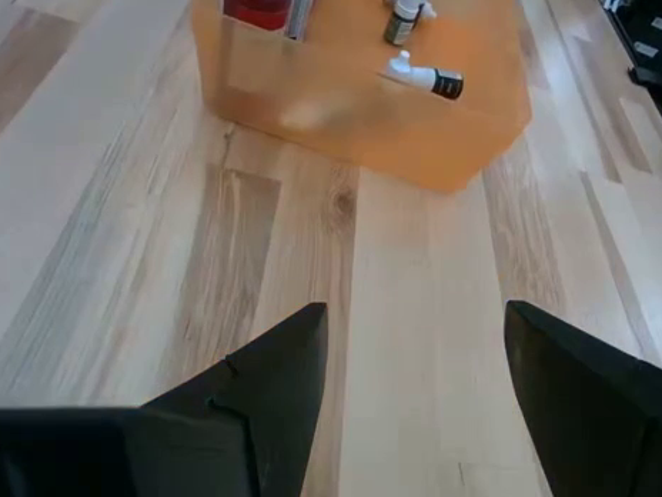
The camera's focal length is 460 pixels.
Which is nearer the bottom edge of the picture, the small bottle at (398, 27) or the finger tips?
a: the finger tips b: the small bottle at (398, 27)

a: the finger tips

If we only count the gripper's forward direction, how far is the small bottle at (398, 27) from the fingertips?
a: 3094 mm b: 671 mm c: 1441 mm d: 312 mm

d: 312 mm

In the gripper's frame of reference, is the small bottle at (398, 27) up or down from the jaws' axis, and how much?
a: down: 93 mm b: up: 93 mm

b: up: 93 mm

